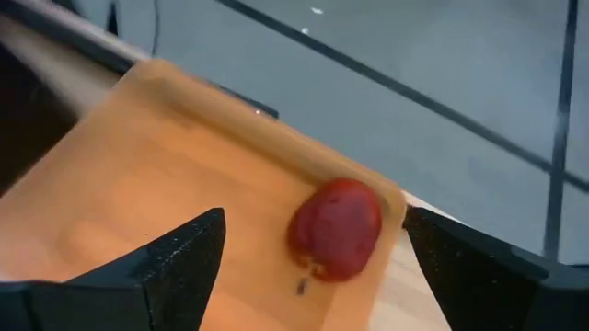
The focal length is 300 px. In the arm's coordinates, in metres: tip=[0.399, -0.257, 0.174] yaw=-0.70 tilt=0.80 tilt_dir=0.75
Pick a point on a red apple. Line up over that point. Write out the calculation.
Red apple: pixel (335, 228)
Spot straight below the gripper: (279, 269)
Gap right in the picture: about 0.039 m
Gap up in the picture: about 0.026 m
Picture right, in the arm's axes = (cos(yaw), sin(yaw)) = (cos(-0.70), sin(-0.70)) = (0.765, -0.644)
Picture up, in the arm's axes = (-sin(yaw), cos(yaw)) = (0.644, 0.765)
Move = gap right * picture right + gap up * picture up = 0.039 * (0.765, -0.644) + 0.026 * (0.644, 0.765) = (0.047, -0.005) m
Goal = tip + move = (0.399, -0.257) + (0.047, -0.005) = (0.446, -0.262) m
Distance to move = sqrt(0.047^2 + (-0.005)^2) = 0.047 m
Lined up before moving (within 0.02 m)? 0.047 >= 0.02, so no
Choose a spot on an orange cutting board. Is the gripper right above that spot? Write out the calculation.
Orange cutting board: pixel (157, 165)
Spot straight below the gripper: (279, 269)
Gap right in the picture: about -0.123 m
Gap up in the picture: about 0.094 m
Picture right, in the arm's axes = (cos(yaw), sin(yaw)) = (cos(-0.70), sin(-0.70)) = (0.765, -0.644)
Picture up, in the arm's axes = (-sin(yaw), cos(yaw)) = (0.644, 0.765)
Move = gap right * picture right + gap up * picture up = -0.123 * (0.765, -0.644) + 0.094 * (0.644, 0.765) = (-0.034, 0.151) m
Goal = tip + move = (0.399, -0.257) + (-0.034, 0.151) = (0.365, -0.106) m
Distance to move = sqrt((-0.034)^2 + 0.151^2) = 0.155 m
Lined up (within 0.02 m)? 0.155 >= 0.02, so no
